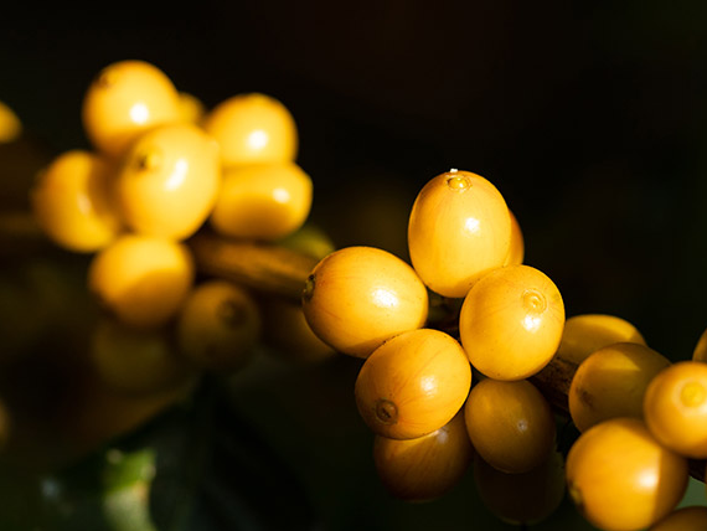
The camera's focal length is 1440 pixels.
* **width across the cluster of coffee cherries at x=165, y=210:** 4 cm
